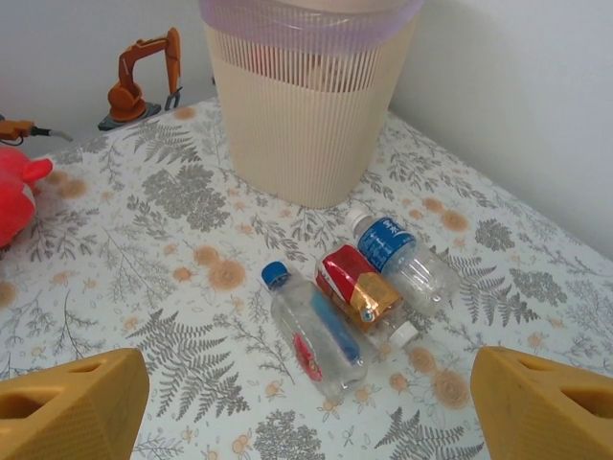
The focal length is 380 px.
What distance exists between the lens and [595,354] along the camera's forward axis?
442mm

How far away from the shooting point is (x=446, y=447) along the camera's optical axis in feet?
1.214

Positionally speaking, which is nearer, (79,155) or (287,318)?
(287,318)

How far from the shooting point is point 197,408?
37.8 cm

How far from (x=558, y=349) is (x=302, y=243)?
338 millimetres

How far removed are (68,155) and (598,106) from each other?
0.790 m

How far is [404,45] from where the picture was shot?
0.420m

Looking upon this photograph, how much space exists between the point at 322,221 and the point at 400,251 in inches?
5.50

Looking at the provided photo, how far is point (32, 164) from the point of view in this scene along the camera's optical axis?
0.511 metres

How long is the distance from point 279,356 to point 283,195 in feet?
0.791

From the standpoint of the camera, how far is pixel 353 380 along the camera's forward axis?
37.4 centimetres

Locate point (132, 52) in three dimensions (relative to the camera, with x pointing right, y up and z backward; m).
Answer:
(-0.309, 0.313, -0.661)

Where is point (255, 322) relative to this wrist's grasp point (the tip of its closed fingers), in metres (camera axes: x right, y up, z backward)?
(-0.062, -0.075, -0.348)

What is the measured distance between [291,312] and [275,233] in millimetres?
157

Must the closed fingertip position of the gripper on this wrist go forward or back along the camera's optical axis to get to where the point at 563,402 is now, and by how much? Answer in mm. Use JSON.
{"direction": "back", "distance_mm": 29}

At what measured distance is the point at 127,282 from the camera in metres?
0.464

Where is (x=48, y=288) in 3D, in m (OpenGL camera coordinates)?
(-0.313, -0.072, -0.452)

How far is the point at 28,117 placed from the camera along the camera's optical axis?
62.3cm

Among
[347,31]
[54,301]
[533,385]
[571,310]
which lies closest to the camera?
[533,385]

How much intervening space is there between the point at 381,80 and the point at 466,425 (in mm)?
379

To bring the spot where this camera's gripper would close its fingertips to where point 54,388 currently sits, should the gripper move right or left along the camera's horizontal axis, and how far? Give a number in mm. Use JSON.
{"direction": "left", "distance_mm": 48}

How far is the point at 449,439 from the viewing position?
37.5 centimetres

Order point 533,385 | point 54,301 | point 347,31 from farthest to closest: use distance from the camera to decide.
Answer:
point 54,301 → point 347,31 → point 533,385

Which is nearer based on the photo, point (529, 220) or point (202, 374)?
point (202, 374)

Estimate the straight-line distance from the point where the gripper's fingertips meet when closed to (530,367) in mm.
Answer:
49

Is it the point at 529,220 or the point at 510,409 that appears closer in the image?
the point at 510,409

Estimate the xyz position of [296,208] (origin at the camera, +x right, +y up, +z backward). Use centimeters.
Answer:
(-1.6, 3.1, -56.1)
